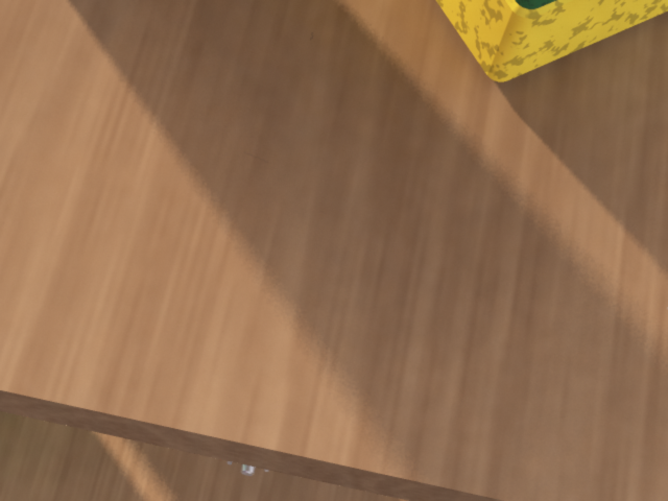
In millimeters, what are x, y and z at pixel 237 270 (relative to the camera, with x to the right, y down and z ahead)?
(-20, 4, 244)

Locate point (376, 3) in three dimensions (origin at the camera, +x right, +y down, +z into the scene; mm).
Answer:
(10, -59, 276)

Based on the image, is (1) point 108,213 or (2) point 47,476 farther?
(2) point 47,476

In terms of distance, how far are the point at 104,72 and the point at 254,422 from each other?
0.289ft

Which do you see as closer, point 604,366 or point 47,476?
point 604,366

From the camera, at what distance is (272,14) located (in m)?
0.27

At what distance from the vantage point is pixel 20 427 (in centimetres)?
40.5

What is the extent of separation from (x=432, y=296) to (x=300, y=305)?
0.093 feet

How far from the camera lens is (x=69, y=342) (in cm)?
23.3

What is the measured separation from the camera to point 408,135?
26.2 centimetres

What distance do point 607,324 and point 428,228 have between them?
0.143 feet

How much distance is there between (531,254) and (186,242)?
0.07m

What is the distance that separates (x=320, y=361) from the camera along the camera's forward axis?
9.33 inches

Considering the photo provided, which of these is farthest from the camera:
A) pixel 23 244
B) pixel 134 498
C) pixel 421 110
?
pixel 134 498

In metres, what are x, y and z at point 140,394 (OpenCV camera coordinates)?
(-0.039, 0.029, 0.230)

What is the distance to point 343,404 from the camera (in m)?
0.23

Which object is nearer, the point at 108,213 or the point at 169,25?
the point at 108,213

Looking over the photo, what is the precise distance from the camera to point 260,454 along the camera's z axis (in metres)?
0.23

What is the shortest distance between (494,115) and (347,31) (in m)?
0.04

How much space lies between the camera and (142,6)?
269 mm

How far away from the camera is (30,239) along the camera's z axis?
0.794 ft

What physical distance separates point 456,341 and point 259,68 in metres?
0.08

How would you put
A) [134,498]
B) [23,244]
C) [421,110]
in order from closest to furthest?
[23,244] → [421,110] → [134,498]
